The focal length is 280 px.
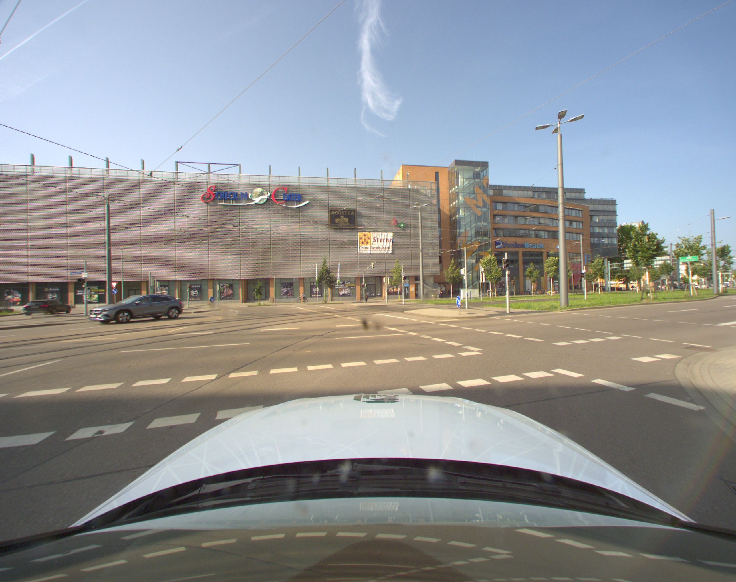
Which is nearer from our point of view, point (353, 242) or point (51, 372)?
point (51, 372)

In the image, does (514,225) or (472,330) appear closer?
(472,330)

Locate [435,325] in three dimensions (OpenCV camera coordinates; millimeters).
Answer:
(2786, 1391, 11393)

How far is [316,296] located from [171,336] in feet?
141

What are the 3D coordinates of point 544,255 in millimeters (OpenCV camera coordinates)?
(43549, -8594, 67788)

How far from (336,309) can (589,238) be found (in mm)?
81148

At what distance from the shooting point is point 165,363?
5.88 m

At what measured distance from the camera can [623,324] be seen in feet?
33.9

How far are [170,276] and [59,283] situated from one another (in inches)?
661

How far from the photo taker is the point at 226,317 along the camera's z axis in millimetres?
18502

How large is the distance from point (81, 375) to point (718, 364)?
11851 mm

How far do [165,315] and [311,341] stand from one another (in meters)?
14.6

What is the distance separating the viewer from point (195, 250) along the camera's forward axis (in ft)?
163

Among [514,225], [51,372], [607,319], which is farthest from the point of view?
[514,225]

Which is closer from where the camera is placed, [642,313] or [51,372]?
[51,372]

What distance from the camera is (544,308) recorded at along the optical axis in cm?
1733

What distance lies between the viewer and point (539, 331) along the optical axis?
365 inches

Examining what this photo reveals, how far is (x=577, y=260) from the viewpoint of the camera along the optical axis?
71.6 m

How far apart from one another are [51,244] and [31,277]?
20.0 ft

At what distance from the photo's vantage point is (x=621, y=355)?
6.03m

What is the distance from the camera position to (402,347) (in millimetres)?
7051

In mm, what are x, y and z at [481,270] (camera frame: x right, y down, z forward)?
(13394, -2378, 32505)

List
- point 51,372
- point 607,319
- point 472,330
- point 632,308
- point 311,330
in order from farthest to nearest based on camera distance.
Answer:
point 632,308 > point 607,319 > point 311,330 > point 472,330 > point 51,372
